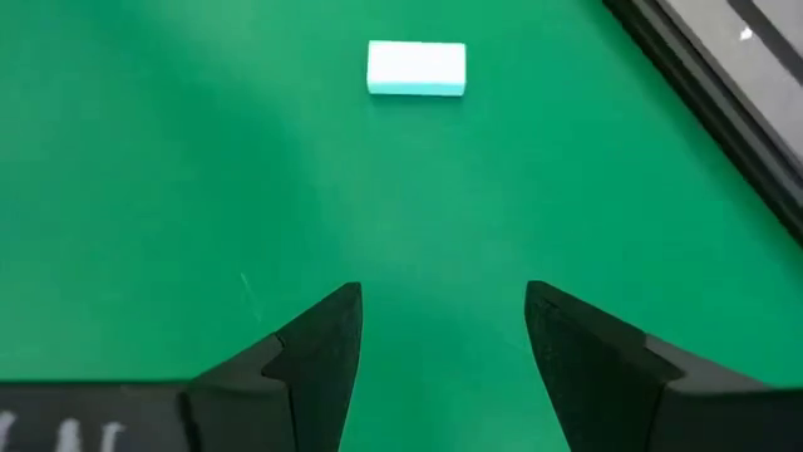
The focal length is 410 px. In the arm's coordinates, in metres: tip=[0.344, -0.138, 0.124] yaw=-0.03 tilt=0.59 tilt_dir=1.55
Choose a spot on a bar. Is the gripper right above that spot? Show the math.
Bar: pixel (417, 67)
Going straight down, the gripper lands at: (423, 312)
Error right in the picture: about -0.002 m
Error up in the picture: about 0.145 m
Picture right, in the arm's axes = (cos(yaw), sin(yaw)) = (cos(-0.03), sin(-0.03)) = (1.000, -0.030)
Picture up, in the arm's axes = (-sin(yaw), cos(yaw)) = (0.030, 1.000)
Move = error right * picture right + error up * picture up = -0.002 * (1.000, -0.030) + 0.145 * (0.030, 1.000) = (0.002, 0.145) m
New position = tip + move = (0.344, -0.138) + (0.002, 0.145) = (0.346, 0.007) m
Distance to move = sqrt(0.002^2 + 0.145^2) = 0.145 m
Lined up (within 0.02 m)? 0.145 >= 0.02, so no
